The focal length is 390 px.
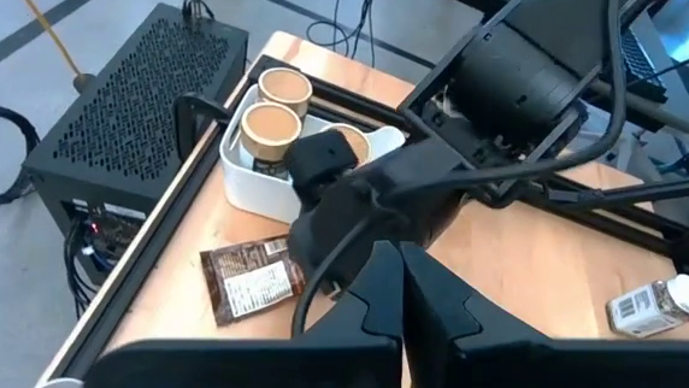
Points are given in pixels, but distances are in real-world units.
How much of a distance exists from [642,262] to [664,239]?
9.6 cm

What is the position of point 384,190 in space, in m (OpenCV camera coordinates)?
(0.019, -0.001, 0.180)

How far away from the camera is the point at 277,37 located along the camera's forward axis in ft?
2.138

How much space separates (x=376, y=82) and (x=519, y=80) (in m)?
0.478

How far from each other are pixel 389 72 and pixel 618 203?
4.986 feet

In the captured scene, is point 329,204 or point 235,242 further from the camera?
point 235,242

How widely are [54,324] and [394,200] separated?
1.205 metres

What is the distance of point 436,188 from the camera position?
0.180m

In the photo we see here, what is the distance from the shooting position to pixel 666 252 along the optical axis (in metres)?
0.618

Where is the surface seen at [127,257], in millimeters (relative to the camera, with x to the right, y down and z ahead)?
(-209, 61, 381)

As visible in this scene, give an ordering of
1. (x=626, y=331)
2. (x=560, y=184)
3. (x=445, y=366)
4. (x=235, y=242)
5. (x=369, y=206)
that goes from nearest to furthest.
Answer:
1. (x=445, y=366)
2. (x=369, y=206)
3. (x=235, y=242)
4. (x=626, y=331)
5. (x=560, y=184)

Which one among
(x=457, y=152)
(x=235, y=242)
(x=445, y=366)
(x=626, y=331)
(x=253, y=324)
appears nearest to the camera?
(x=445, y=366)

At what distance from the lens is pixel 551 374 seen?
0.034 meters

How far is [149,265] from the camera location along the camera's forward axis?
37.7 centimetres

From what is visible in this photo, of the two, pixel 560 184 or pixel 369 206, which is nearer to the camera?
pixel 369 206

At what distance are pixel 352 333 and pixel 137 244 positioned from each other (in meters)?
0.379

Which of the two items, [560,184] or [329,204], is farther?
[560,184]

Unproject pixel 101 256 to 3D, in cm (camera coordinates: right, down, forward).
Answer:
(-55.1, 14.1, 90.0)

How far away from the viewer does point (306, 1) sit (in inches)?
87.39

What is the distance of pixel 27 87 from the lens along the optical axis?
142.9 cm

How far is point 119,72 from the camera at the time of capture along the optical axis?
863mm

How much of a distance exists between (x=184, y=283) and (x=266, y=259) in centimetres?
8.3

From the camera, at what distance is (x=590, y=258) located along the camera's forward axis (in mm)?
568
